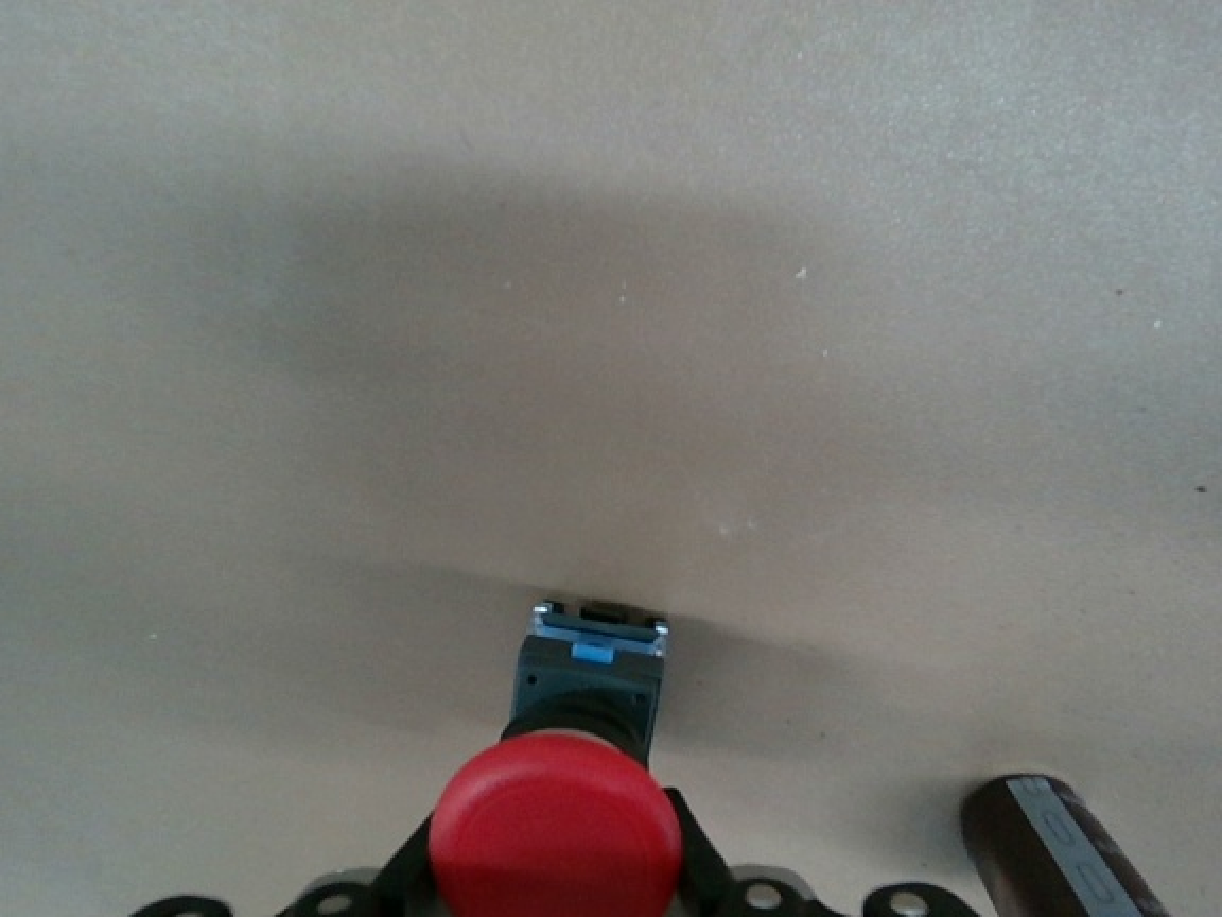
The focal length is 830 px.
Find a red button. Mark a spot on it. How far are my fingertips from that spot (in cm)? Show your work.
Where the fingertips would meet: pixel (566, 829), depth ≈ 16.4 cm
Red button: pixel (556, 837), depth ≈ 12.6 cm
Forward = object depth − fingertip depth = 12.6 − 16.4 = -3.8 cm
Right of the fingertips ≈ 0.1 cm
Down from the fingertips ≈ -1.4 cm
Total distance = √(forward² + right² + down²) = √((-3.8)² + 0.1² + (-1.4)²) = 4.1 cm
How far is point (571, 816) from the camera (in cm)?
12.5
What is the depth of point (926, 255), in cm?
15.4
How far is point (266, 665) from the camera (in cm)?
20.7
